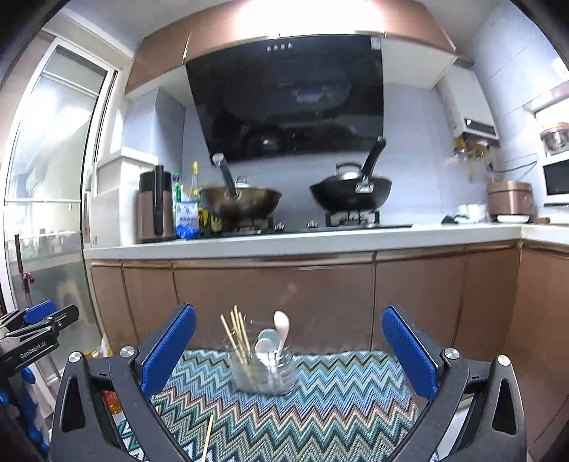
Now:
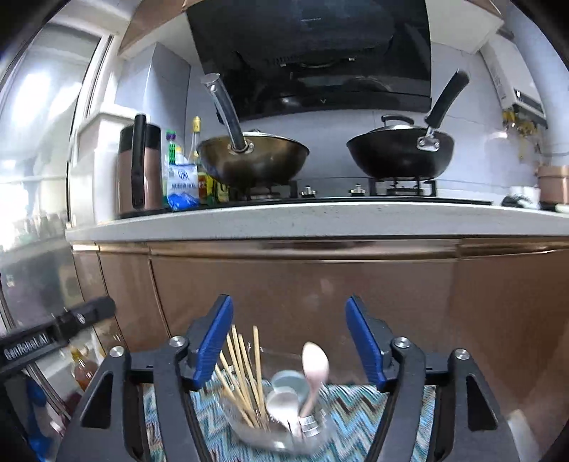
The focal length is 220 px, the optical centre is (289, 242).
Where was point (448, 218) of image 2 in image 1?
[362, 241]
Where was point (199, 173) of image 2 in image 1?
[199, 209]
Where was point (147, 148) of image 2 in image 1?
[164, 191]
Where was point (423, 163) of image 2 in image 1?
[364, 200]
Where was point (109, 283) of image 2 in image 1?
[130, 290]
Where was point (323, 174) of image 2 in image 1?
[295, 207]
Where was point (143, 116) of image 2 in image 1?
[161, 166]
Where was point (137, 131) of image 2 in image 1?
[158, 179]
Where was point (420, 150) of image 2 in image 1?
[358, 193]
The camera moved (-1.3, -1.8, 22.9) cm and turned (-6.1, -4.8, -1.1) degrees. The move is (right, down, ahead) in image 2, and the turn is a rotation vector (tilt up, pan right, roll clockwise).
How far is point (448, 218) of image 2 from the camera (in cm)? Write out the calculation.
In image 1: (362, 241)
Lens distortion: too large to triangulate
Depth by eye ≈ 25.0 cm
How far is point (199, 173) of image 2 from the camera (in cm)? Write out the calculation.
In image 1: (199, 209)
Lens distortion: too large to triangulate
Depth by eye ≈ 68.2 cm
